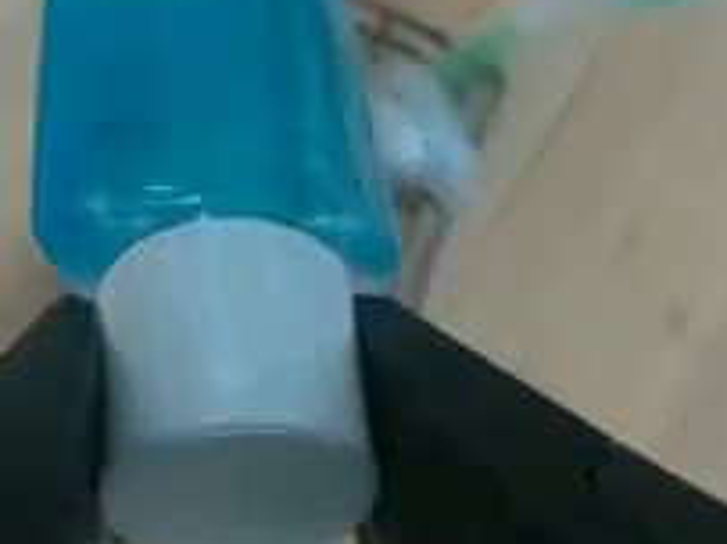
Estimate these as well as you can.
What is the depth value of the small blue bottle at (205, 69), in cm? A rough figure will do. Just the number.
11

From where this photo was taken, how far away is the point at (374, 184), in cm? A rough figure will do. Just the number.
11

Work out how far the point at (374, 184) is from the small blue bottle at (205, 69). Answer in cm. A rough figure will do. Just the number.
2

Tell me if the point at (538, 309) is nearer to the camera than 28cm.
No.

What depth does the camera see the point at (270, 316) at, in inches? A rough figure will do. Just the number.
4

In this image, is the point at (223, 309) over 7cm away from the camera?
Yes.

